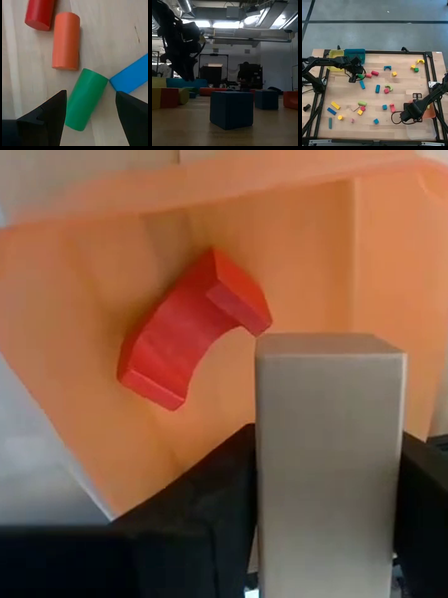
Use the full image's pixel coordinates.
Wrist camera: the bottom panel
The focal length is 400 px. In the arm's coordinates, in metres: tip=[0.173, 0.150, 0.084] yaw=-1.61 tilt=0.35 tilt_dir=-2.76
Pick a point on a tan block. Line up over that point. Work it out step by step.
Tan block: pixel (330, 399)
Going straight down, the gripper lands at: (323, 442)
Offset right in the picture ≈ -0.003 m
Offset up in the picture ≈ 0.029 m
Picture right, in the arm's axes = (cos(yaw), sin(yaw)) = (cos(-1.61), sin(-1.61)) = (-0.039, -0.999)
Picture up, in the arm's axes = (-sin(yaw), cos(yaw)) = (0.999, -0.039)
Move = offset right × picture right + offset up × picture up = -0.003 × (-0.039, -0.999) + 0.029 × (0.999, -0.039) = (0.029, 0.002) m
New position = tip + move = (0.173, 0.150) + (0.029, 0.002) = (0.202, 0.152) m
Length of the move = √(0.029² + 0.002²) = 0.029 m
Lined up to begin with (within 0.02 m)? 0.029 ≥ 0.02, so no
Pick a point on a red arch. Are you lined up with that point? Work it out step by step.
Red arch: pixel (192, 325)
Going straight down, the gripper lands at: (323, 442)
Offset right in the picture ≈ -0.039 m
Offset up in the picture ≈ -0.007 m (measured parallel to the ground, though from here the point appears above the landing spot)
Picture right, in the arm's axes = (cos(yaw), sin(yaw)) = (cos(-1.61), sin(-1.61)) = (-0.039, -0.999)
Picture up, in the arm's axes = (-sin(yaw), cos(yaw)) = (0.999, -0.039)
Move = offset right × picture right + offset up × picture up = -0.039 × (-0.039, -0.999) + (-0.007) × (0.999, -0.039) = (-0.005, 0.039) m
New position = tip + move = (0.173, 0.150) + (-0.005, 0.039) = (0.168, 0.189) m
Length of the move = √((-0.005)² + 0.039²) = 0.039 m
Lined up (within 0.02 m)? 0.039 ≥ 0.02, so no
